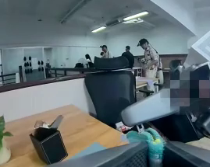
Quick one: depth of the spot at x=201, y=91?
110mm

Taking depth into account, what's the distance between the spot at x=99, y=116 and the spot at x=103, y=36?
5758mm

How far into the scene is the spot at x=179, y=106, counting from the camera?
114mm

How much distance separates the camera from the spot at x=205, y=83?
107mm

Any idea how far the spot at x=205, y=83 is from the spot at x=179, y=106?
48mm

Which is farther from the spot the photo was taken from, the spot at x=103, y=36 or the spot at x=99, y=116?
the spot at x=103, y=36

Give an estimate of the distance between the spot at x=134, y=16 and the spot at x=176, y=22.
2269mm

